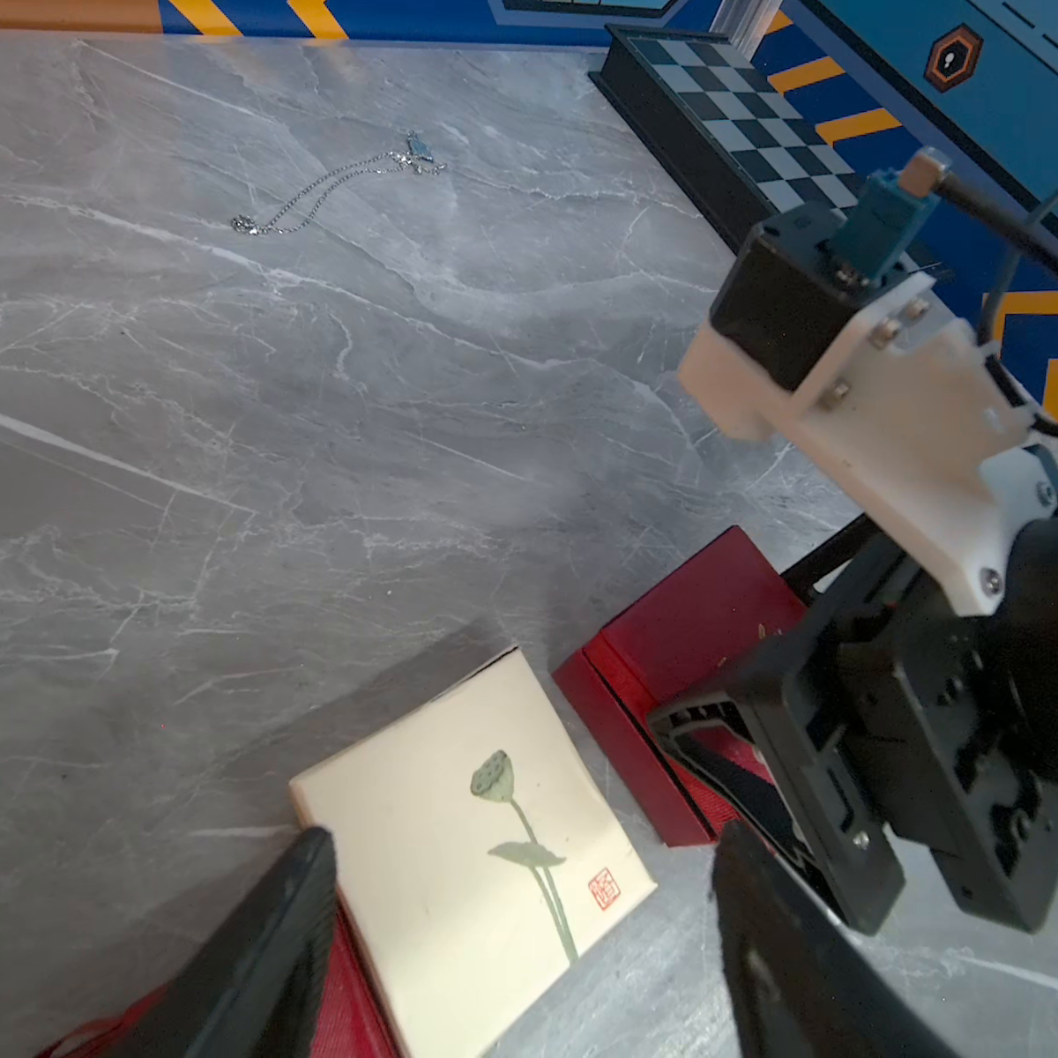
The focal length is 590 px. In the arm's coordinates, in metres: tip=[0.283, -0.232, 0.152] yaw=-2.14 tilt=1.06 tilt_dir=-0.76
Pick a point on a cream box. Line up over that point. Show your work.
Cream box: pixel (435, 853)
Where the gripper would land: (422, 884)
Error right in the image ≈ 0.004 m
Error up in the image ≈ 0.007 m
Image right, in the arm's axes = (cos(yaw), sin(yaw)) = (cos(-2.14), sin(-2.14)) = (-0.539, -0.842)
Image up, in the arm's axes = (-sin(yaw), cos(yaw)) = (0.842, -0.539)
Move = error right × image right + error up × image up = 0.004 × (-0.539, -0.842) + 0.007 × (0.842, -0.539) = (0.004, -0.007) m
Goal = tip + move = (0.283, -0.232) + (0.004, -0.007) = (0.287, -0.239) m
Distance to move = √(0.004² + (-0.007)²) = 0.008 m
Lined up before moving (within 0.02 m)? 0.008 < 0.02, so yes
